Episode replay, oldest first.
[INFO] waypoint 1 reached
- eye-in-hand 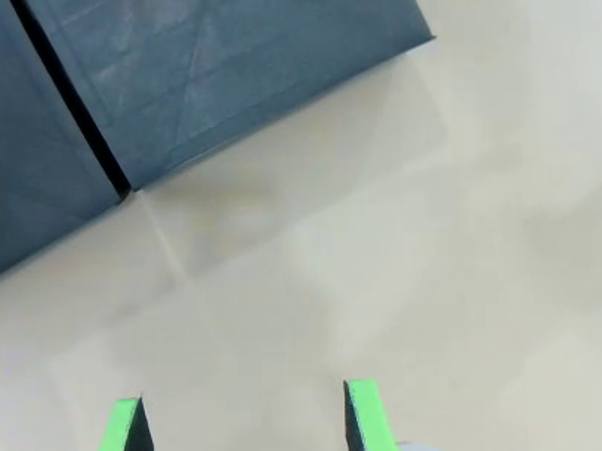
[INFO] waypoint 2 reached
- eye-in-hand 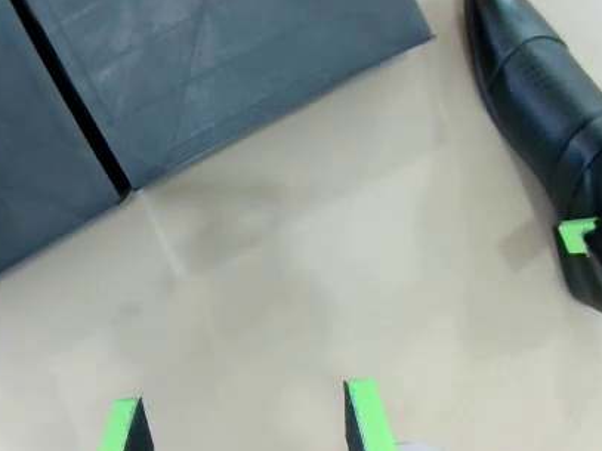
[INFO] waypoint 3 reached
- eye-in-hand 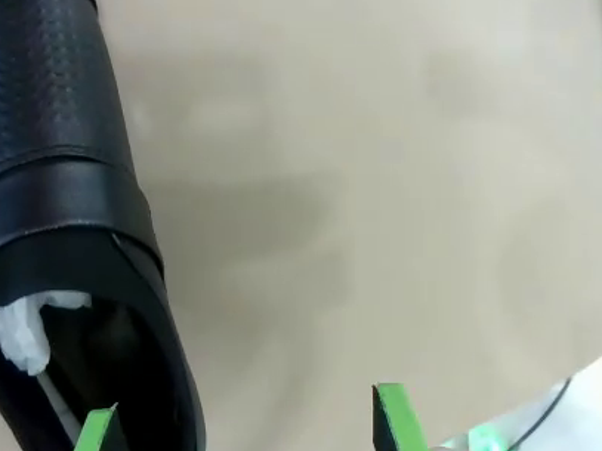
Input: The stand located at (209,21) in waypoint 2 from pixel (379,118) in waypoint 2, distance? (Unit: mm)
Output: about 147 mm
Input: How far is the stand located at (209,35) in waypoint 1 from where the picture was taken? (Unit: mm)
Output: about 302 mm
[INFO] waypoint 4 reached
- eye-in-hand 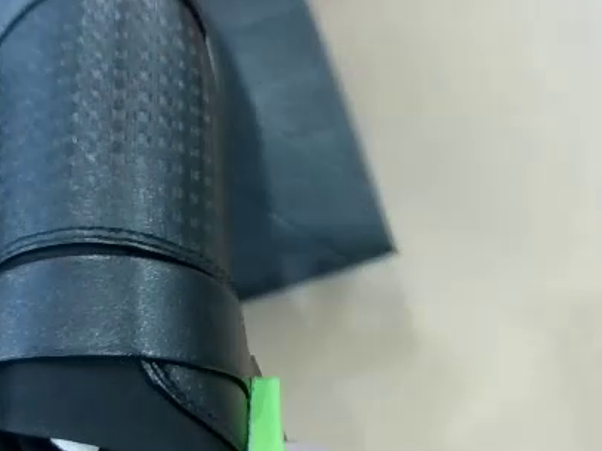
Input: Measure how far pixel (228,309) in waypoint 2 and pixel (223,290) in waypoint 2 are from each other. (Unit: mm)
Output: about 14 mm
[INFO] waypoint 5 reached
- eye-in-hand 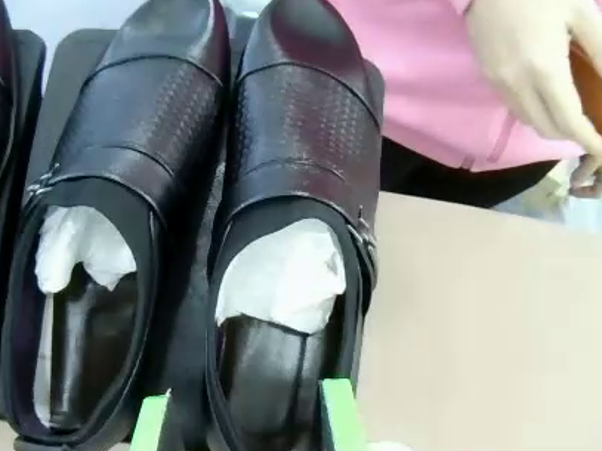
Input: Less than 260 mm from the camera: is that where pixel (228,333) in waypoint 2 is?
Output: no
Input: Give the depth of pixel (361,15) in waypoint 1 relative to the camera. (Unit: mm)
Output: about 318 mm
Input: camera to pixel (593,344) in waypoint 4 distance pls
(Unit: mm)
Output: about 334 mm
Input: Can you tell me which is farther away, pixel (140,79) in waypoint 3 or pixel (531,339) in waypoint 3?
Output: pixel (531,339) in waypoint 3
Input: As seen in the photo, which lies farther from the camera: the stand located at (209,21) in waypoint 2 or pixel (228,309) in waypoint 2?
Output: pixel (228,309) in waypoint 2
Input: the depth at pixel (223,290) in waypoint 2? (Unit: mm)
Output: about 374 mm
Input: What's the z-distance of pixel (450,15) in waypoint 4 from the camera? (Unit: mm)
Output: about 377 mm
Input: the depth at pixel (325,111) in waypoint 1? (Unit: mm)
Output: about 383 mm
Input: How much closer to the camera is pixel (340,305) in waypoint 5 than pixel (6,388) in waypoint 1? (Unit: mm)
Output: 137 mm
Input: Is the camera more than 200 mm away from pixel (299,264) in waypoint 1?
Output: yes
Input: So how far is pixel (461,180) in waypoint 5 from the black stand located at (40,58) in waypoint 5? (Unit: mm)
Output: about 442 mm
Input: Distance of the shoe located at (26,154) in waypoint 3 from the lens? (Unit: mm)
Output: about 147 mm
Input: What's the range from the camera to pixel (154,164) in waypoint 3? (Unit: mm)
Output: about 232 mm
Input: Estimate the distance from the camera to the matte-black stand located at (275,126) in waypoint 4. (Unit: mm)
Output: about 285 mm
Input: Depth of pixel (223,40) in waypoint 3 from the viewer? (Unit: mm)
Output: about 233 mm
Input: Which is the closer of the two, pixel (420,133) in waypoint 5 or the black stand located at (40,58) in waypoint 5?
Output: the black stand located at (40,58) in waypoint 5
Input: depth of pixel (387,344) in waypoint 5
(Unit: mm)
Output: about 387 mm
